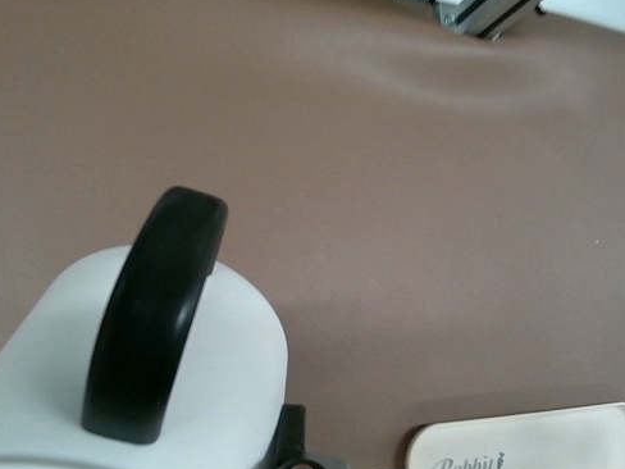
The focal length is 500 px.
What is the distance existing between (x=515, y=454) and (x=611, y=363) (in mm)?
172

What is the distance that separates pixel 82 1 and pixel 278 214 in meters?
0.236

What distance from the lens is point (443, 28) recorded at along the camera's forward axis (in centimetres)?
54.5

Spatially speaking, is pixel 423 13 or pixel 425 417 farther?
pixel 423 13

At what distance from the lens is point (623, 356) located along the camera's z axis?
0.562m

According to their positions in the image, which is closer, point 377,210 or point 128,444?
point 128,444

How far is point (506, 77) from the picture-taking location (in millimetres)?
564

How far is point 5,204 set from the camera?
0.360m

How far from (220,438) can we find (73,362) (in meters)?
0.036

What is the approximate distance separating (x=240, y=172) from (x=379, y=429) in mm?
259

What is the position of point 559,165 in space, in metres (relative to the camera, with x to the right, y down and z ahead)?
(0.282, -0.078, 0.575)

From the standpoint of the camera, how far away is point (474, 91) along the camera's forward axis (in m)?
0.545

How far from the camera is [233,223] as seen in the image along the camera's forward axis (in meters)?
0.422

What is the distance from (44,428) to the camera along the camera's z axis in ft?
0.291

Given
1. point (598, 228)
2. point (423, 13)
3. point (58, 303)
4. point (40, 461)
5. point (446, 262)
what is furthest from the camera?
point (598, 228)

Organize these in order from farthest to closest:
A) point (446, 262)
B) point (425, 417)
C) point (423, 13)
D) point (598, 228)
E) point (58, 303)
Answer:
point (598, 228) → point (423, 13) → point (446, 262) → point (425, 417) → point (58, 303)

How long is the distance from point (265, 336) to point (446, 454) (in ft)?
1.244

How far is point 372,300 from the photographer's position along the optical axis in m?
0.456

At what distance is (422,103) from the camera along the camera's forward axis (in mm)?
519

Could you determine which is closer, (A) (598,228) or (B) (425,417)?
(B) (425,417)

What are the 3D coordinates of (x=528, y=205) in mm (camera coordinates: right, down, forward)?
(236, -31, 547)

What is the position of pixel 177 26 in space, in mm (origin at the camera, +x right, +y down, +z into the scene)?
(-117, -180, 438)

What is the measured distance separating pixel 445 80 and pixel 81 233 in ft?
1.274
